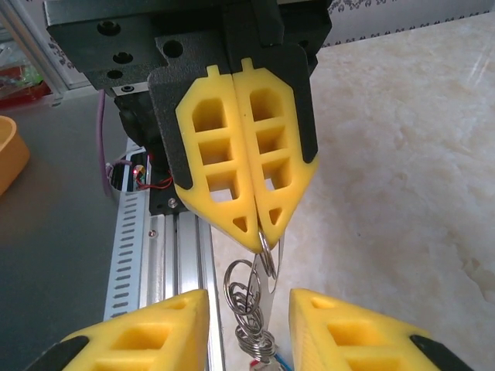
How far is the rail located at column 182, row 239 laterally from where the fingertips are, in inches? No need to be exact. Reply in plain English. Roughly 3 in left for the rail located at column 182, row 239.
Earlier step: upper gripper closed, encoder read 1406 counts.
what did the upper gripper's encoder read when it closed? 1406 counts
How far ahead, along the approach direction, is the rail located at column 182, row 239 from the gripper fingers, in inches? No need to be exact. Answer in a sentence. The rail located at column 182, row 239 is 10 in ahead.
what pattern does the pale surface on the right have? mottled, marble-like
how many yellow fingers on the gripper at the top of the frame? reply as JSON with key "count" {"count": 2}
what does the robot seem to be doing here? It looks like one gripper is passing a bunch of shiny metal pieces to the other.
